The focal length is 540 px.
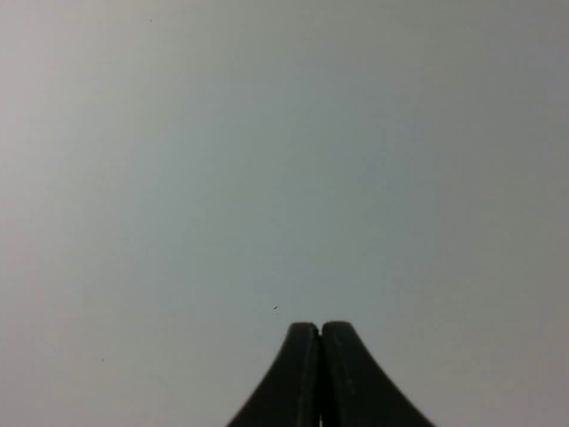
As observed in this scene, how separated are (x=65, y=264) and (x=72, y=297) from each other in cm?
2.3

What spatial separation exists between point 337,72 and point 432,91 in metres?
0.060

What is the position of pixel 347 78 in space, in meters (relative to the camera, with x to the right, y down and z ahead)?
(0.039, -0.084, 0.335)

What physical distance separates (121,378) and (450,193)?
0.241 meters

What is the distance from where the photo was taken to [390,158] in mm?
328

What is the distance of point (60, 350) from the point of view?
1.192 feet

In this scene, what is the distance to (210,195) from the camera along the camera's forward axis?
34.8cm

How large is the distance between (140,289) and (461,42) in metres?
0.254

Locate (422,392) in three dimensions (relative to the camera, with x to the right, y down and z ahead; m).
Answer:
(0.083, 0.108, 0.319)

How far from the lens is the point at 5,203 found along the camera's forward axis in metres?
0.374

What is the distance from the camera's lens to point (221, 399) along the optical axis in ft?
1.121

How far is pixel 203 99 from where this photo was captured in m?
0.352

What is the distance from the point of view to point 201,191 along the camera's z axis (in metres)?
0.349

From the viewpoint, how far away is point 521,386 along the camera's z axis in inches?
12.23

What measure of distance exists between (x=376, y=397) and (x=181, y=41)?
31.9 centimetres

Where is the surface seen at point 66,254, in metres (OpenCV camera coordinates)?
(-0.145, 0.027, 0.365)

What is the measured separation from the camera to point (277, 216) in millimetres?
339

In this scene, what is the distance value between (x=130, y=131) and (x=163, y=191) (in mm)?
46
